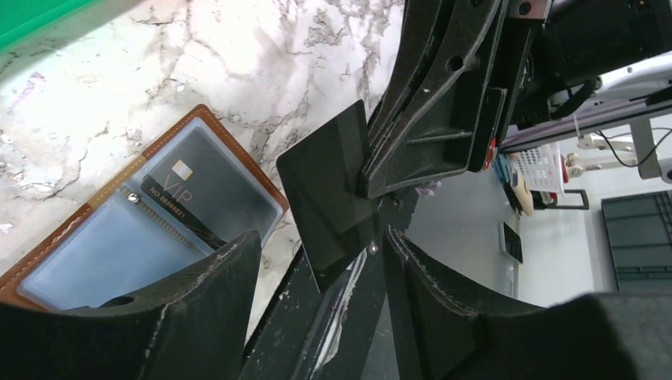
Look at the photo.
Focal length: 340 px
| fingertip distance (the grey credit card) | 4in |
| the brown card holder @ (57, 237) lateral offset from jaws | 5in to the left |
